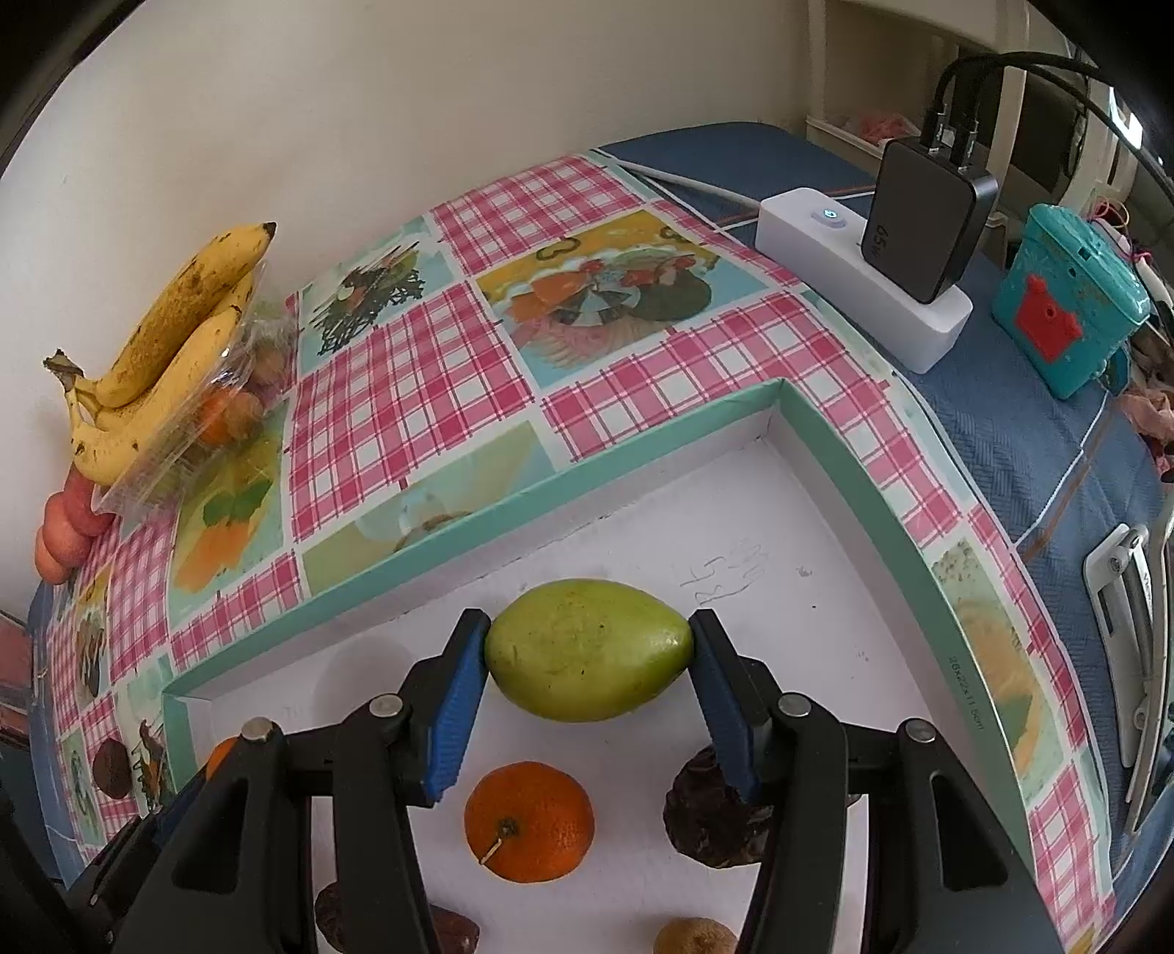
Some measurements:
Working right-to-left across the frame, which of the white power strip and the green fruit at pixel (577, 650) gets handled last, the green fruit at pixel (577, 650) or the white power strip?
Answer: The green fruit.
If the white power strip were perfectly sharp in this shot, would any blur on the green fruit at pixel (577, 650) come from it being in front of the focus or behind the focus?
Answer: In front of the focus.
In a mirrored copy of the camera image, which side of the white power strip would the green fruit at pixel (577, 650) appear on: left or right?
Answer: Right.
If you ran a tape measure from the lens to each object, which of the green fruit at pixel (577, 650) or the white power strip would give the larger reading?
Answer: The white power strip.
If the items were numbered upward starting from the bottom of the picture, which of the white power strip or the green fruit at pixel (577, 650) gets the smaller number?
Answer: The green fruit.
Sweeping upward from the bottom border of the picture, would the white power strip be reached after the green fruit at pixel (577, 650)?
Answer: Yes.
